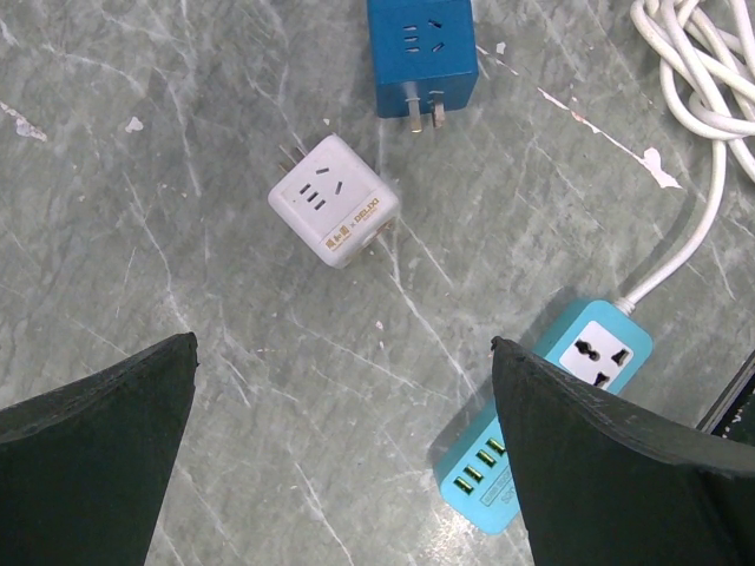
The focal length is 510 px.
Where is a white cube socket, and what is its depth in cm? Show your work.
Pixel: (333, 201)
Opposite edges: (297, 164), (371, 240)
Size in the image = √((371 − 297)² + (240 − 164)²) = 106 px
Real size ≈ 6.1 cm
Distance = focal length × real size / size in the image = 510 × 6.1 / 106 = 29.3 cm
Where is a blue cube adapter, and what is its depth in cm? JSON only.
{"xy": [421, 53], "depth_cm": 28.8}
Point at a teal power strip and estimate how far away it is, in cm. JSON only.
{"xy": [480, 484], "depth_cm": 31.3}
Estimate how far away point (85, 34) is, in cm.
36.0
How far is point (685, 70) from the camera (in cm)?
30.5
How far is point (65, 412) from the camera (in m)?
0.087
